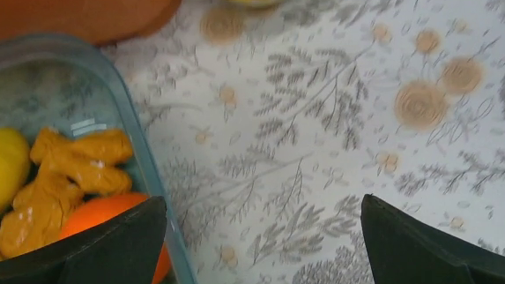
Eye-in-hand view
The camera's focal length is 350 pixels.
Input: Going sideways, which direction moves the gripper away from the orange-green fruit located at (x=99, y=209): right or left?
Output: right
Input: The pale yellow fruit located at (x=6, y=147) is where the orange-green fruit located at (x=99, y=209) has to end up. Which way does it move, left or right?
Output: left
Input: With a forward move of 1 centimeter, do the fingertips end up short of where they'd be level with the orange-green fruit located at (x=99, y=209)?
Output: Yes
